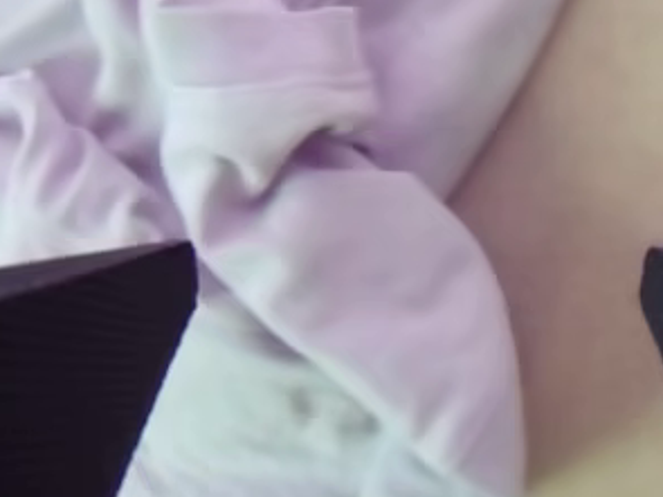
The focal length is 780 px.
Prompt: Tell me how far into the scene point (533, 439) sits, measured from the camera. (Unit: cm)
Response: Roughly 25.2 centimetres

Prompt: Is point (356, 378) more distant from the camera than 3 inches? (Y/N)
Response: Y

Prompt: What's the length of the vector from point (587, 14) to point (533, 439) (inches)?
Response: Roughly 5.6 inches

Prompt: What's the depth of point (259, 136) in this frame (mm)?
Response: Roughly 183 millimetres

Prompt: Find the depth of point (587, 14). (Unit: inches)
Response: Roughly 8.5 inches

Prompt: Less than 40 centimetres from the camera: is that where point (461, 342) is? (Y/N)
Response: Y

